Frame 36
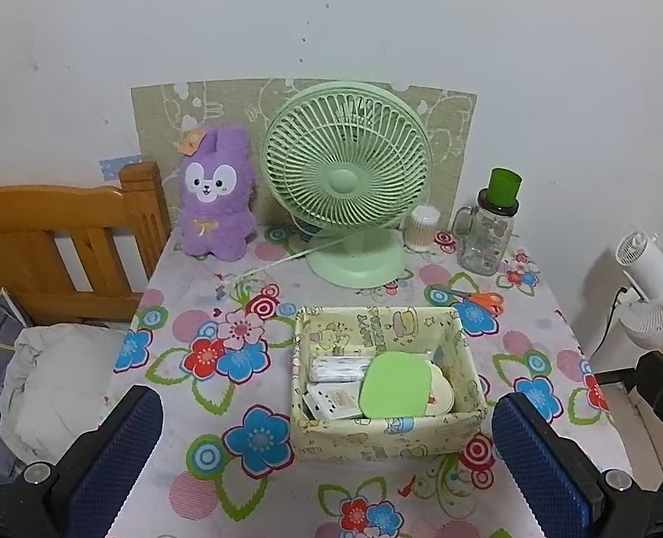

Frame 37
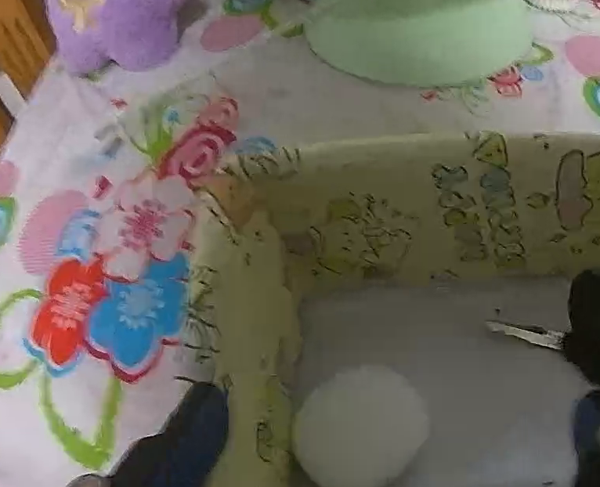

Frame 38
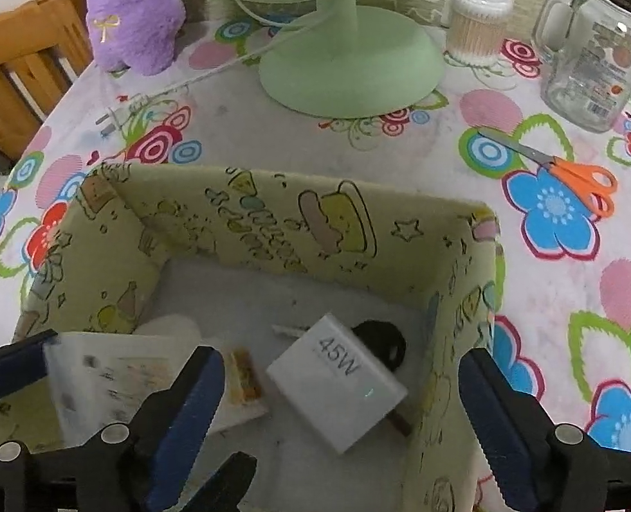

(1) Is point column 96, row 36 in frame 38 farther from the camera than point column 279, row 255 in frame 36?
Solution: No.
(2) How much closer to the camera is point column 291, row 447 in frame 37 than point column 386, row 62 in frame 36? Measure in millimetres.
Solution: 401
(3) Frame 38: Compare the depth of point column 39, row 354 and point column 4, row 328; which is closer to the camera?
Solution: point column 39, row 354
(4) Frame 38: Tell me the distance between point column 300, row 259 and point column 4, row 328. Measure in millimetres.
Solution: 269
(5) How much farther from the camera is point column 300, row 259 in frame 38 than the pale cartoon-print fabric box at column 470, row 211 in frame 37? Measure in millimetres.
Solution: 42
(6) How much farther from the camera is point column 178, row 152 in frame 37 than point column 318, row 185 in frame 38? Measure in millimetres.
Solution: 145
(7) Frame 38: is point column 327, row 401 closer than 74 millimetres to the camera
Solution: No.
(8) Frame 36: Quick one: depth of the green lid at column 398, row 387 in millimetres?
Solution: 414
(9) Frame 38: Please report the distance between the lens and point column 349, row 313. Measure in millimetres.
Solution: 223
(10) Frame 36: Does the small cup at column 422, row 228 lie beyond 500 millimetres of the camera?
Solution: Yes.
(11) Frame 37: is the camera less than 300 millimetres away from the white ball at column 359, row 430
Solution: Yes.
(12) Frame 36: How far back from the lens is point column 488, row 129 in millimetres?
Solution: 656
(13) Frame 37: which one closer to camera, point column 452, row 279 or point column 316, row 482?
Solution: point column 316, row 482
